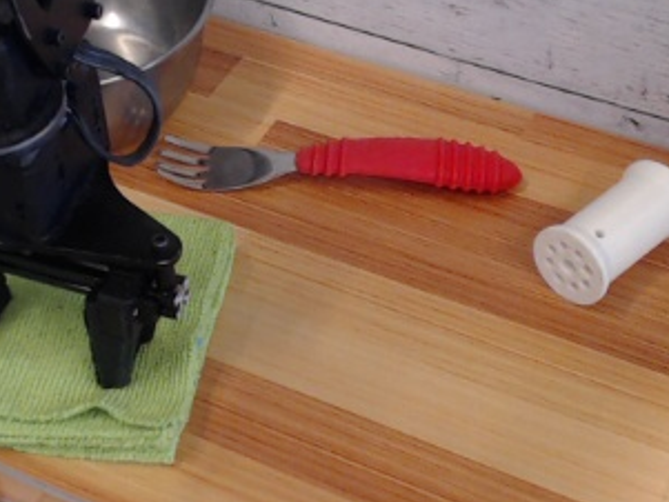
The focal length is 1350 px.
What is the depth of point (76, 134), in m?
0.396
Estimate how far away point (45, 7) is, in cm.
34.2
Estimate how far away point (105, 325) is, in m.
0.409
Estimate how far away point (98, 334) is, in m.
0.414
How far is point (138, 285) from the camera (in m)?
0.405
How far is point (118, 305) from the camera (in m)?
0.401
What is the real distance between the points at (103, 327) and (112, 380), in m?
0.031
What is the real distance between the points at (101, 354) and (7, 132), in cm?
9.0
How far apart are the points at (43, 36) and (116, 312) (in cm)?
9.3
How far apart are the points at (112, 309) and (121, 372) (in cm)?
3.4
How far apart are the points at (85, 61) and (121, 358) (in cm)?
9.4
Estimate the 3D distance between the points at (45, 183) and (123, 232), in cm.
2.9
